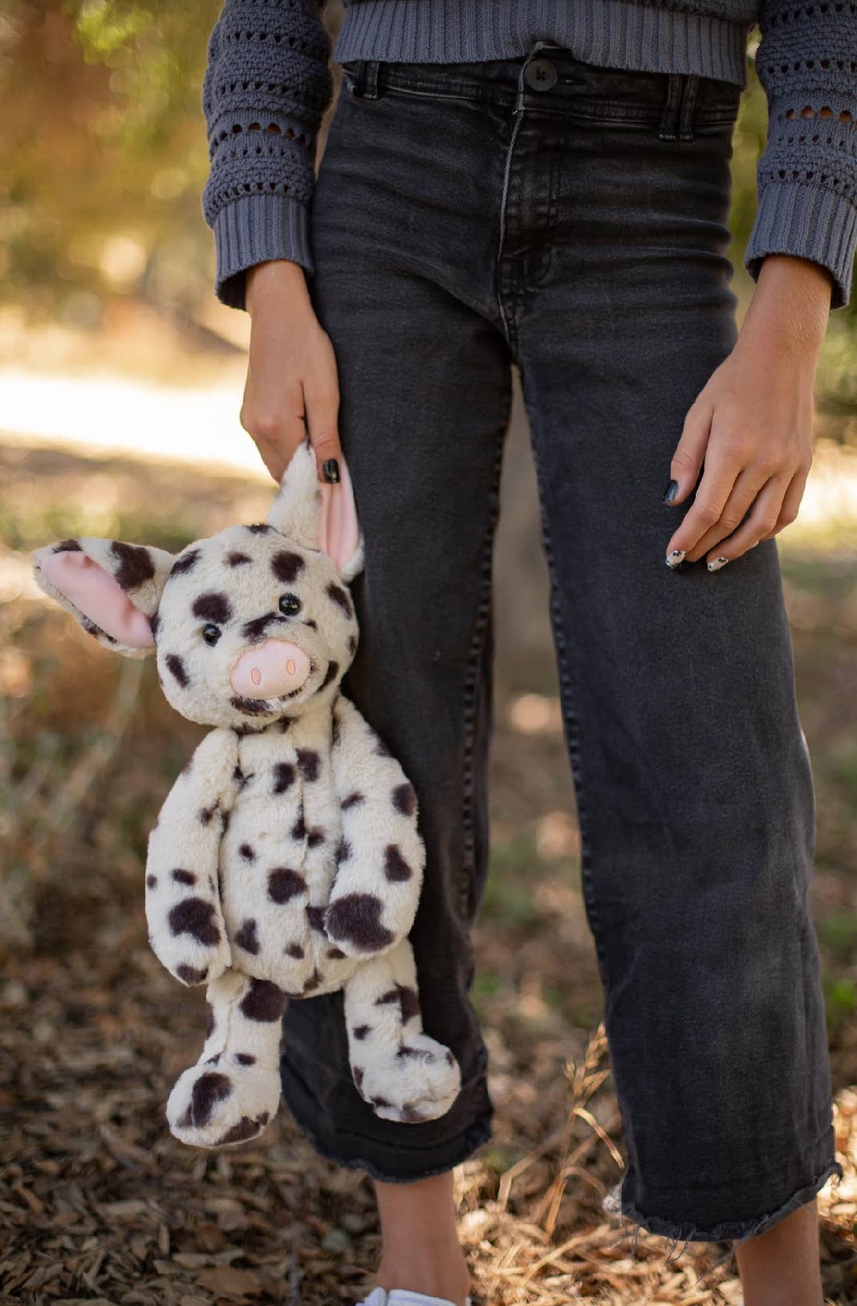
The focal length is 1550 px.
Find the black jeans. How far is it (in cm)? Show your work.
Location: (639, 647)
Opposite edges: (493, 62), (676, 1232)
Size in pixels = sqrt((676 - 493)**2 + (1232 - 62)**2) = 1184 px
True size ~ 72.6 cm
Depth = focal length * true size / size in pixels = 1550 * 72.6 / 1184 = 95.0 cm
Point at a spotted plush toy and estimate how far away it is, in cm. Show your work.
Location: (270, 806)
Opposite edges: (222, 535), (379, 1114)
Size in pixels = sqrt((379 - 222)**2 + (1114 - 535)**2) = 600 px
True size ~ 36.8 cm
Depth = focal length * true size / size in pixels = 1550 * 36.8 / 600 = 95.1 cm
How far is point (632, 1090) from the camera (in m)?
0.97
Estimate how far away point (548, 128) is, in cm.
92.2
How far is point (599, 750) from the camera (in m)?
0.99
